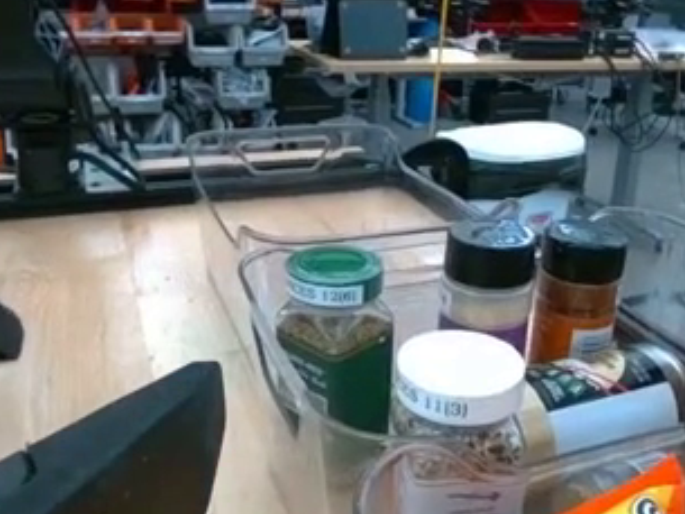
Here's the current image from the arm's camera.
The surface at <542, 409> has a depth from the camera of 315 millimeters.
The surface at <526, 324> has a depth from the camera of 362 millimeters.
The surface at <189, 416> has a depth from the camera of 93 millimeters.
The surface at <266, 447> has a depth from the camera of 383 millimeters.
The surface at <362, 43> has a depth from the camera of 2348 millimeters.
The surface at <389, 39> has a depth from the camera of 2367 millimeters.
